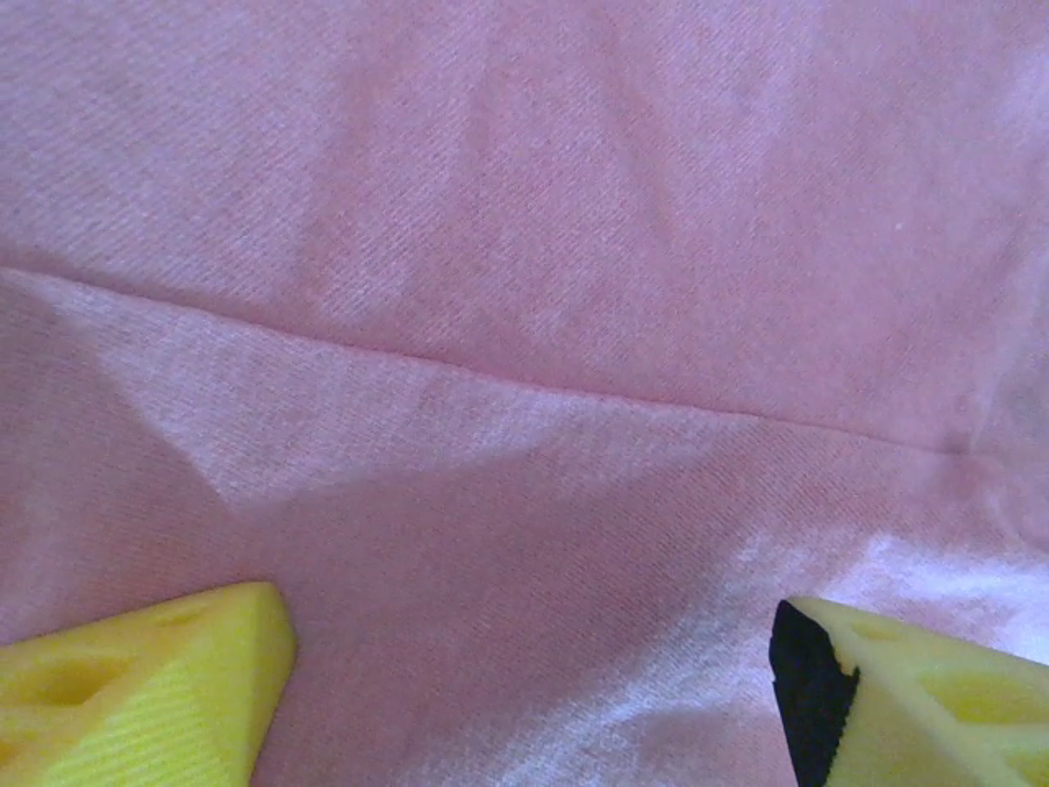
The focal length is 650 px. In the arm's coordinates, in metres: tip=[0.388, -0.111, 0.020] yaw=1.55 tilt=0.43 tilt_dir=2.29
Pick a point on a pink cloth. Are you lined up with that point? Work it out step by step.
Pink cloth: at (548, 335)
Where the gripper would land: (509, 610)
Gap right in the picture ≈ 0.006 m
Gap up in the picture ≈ 0.042 m
Picture right, in the arm's axes = (cos(yaw), sin(yaw)) = (cos(1.55), sin(1.55)) = (0.021, 1.000)
Picture up, in the arm's axes = (-sin(yaw), cos(yaw)) = (-1.000, 0.021)
Move = gap right × picture right + gap up × picture up = 0.006 × (0.021, 1.000) + 0.042 × (-1.000, 0.021) = (-0.042, 0.007) m
New position = tip + move = (0.388, -0.111) + (-0.042, 0.007) = (0.346, -0.104) m
Length of the move = √((-0.042)² + 0.007²) = 0.043 m
Lined up (within 0.02 m)? 0.043 ≥ 0.02, so no
